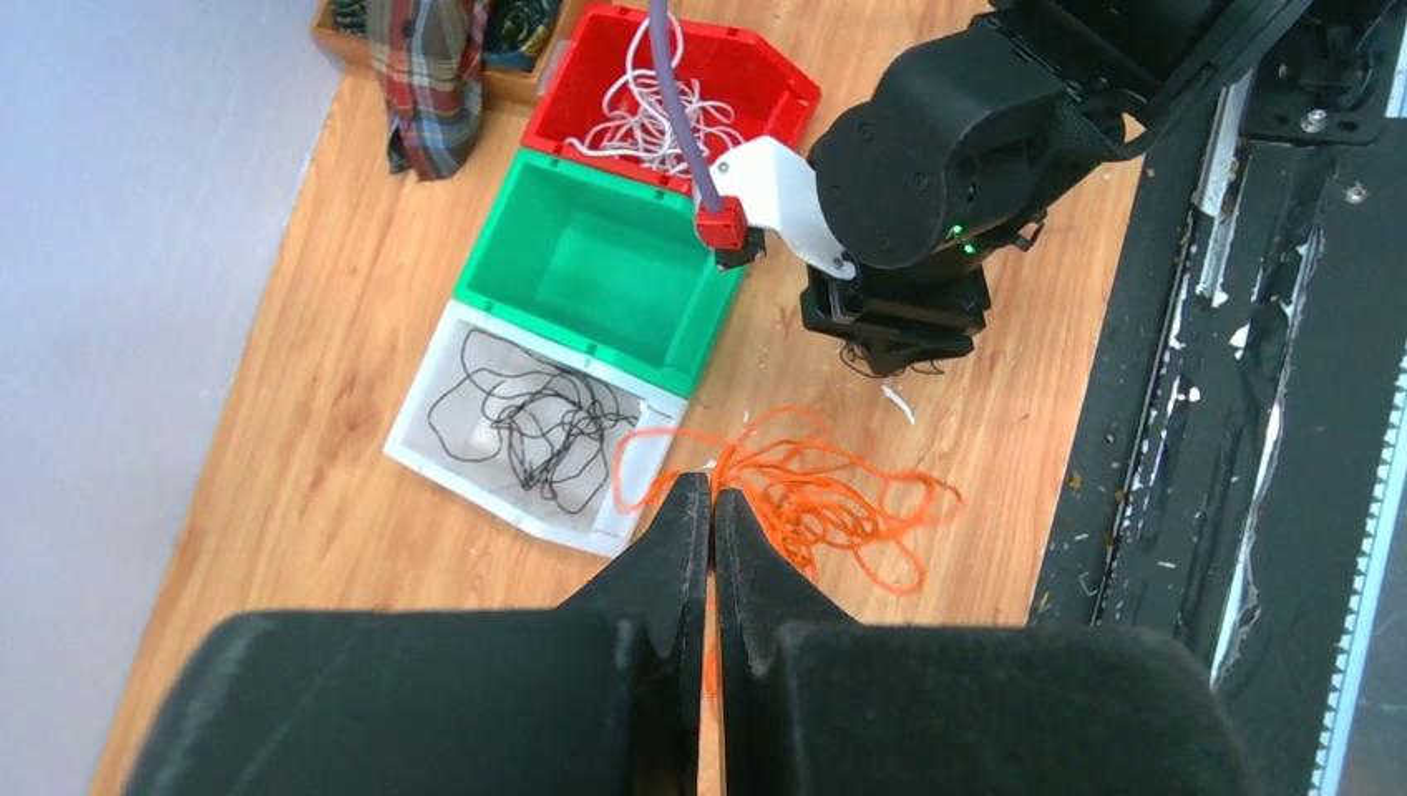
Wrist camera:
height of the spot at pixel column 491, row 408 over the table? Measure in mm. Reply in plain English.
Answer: Measured up from the table, the spot at pixel column 491, row 408 is at 27 millimetres.
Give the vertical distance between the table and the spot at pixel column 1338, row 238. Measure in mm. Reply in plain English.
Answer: The spot at pixel column 1338, row 238 is 0 millimetres above the table.
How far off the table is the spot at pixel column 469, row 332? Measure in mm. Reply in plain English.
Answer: Measured up from the table, the spot at pixel column 469, row 332 is at 64 millimetres.
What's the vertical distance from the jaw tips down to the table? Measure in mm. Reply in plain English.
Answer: The fingertips are 350 millimetres off the table.
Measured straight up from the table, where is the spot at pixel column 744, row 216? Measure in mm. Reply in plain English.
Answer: Measured up from the table, the spot at pixel column 744, row 216 is at 196 millimetres.
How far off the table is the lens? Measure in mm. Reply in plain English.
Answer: The lens's height over the table is 494 millimetres.
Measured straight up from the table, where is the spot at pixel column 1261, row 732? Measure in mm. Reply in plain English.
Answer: Measured up from the table, the spot at pixel column 1261, row 732 is at 0 millimetres.
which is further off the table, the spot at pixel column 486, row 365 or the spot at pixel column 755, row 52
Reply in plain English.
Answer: The one that's higher is the spot at pixel column 755, row 52.
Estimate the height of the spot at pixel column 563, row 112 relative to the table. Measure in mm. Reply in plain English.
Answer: The spot at pixel column 563, row 112 is 67 millimetres above the table.
